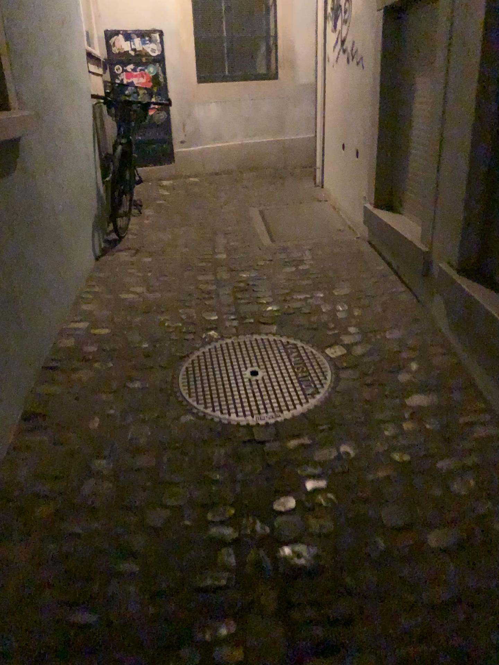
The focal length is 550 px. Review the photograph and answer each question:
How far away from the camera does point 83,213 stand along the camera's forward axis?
3355 mm

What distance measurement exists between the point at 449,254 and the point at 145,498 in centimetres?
163

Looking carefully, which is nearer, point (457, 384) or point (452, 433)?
point (452, 433)

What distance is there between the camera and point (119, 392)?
2.33 m

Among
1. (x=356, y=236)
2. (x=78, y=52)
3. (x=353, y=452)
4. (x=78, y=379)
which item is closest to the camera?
(x=353, y=452)

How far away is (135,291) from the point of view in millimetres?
3242

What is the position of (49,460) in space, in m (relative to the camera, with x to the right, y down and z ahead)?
(-0.69, 0.47, 1.92)

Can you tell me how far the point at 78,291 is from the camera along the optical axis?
3.13 m

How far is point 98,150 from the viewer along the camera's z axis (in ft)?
13.0

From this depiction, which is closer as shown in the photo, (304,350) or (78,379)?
(78,379)

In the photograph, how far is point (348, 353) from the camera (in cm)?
256

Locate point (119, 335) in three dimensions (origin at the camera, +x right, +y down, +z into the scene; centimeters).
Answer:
(-64, 5, 275)

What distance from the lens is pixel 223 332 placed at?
2.80m

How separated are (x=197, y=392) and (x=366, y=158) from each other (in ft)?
7.68

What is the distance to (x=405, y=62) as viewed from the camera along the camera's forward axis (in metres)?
2.95

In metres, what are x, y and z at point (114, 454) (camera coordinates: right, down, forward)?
(-0.48, 0.46, 1.97)

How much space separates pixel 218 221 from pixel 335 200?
3.36 ft

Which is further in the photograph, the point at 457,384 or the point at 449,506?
the point at 457,384

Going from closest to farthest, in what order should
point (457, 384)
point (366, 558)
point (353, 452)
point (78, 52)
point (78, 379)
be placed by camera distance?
point (366, 558), point (353, 452), point (457, 384), point (78, 379), point (78, 52)

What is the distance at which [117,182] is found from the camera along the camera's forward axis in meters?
4.23

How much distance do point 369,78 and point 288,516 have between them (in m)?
3.12

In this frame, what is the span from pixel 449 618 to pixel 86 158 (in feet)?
10.4

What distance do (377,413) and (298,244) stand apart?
199cm
